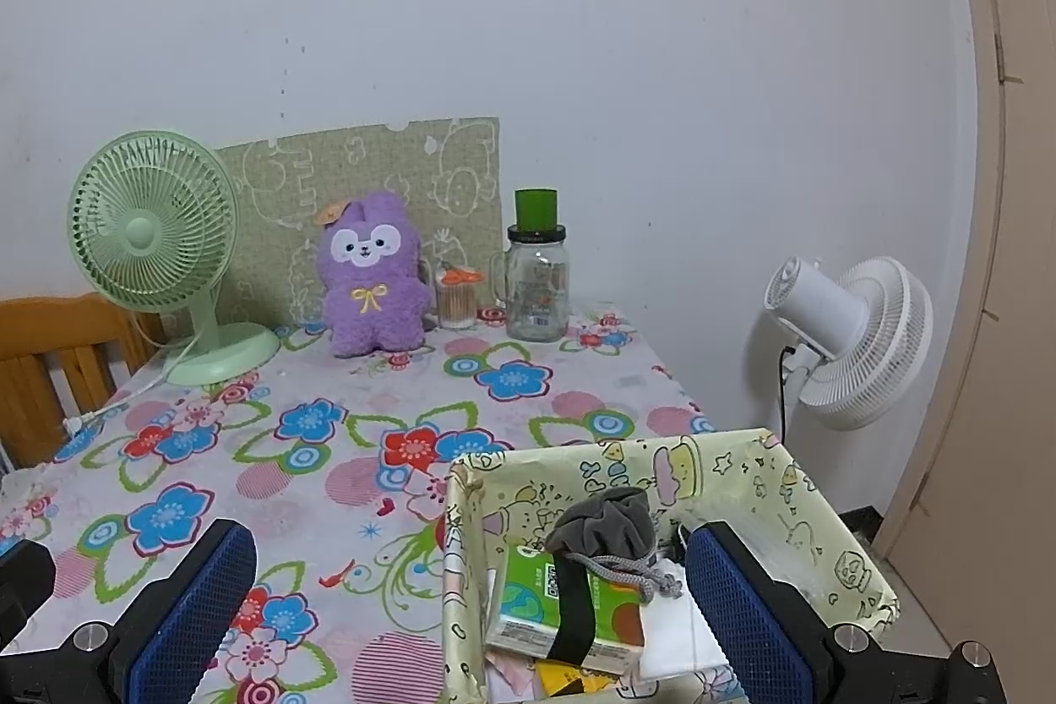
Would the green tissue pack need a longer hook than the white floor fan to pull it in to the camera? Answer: no
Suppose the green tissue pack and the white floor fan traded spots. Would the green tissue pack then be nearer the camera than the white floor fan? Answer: no
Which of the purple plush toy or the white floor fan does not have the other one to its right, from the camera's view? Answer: the white floor fan
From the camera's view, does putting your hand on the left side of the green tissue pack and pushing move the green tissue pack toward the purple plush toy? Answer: no
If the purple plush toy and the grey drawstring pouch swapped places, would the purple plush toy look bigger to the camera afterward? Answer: yes
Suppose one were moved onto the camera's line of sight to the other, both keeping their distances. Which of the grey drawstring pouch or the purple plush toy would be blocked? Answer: the purple plush toy
